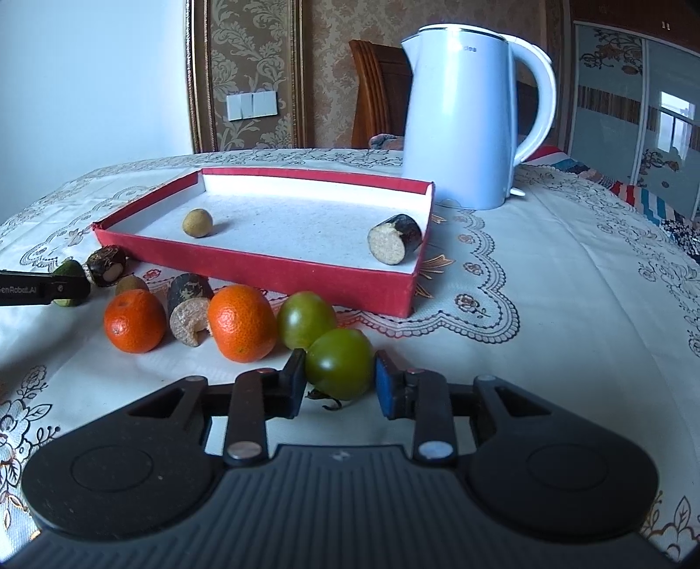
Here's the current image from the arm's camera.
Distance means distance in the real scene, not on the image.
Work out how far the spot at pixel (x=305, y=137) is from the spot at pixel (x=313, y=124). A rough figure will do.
Roughly 8 centimeters.
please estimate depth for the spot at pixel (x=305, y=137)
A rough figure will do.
Roughly 114 centimeters.
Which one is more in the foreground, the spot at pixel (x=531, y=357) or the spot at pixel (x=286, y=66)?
The spot at pixel (x=531, y=357).
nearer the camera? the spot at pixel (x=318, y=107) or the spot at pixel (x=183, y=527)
The spot at pixel (x=183, y=527).
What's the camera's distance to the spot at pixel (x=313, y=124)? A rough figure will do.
Roughly 117 centimeters.
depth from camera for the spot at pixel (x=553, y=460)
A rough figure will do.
Roughly 5 centimeters.
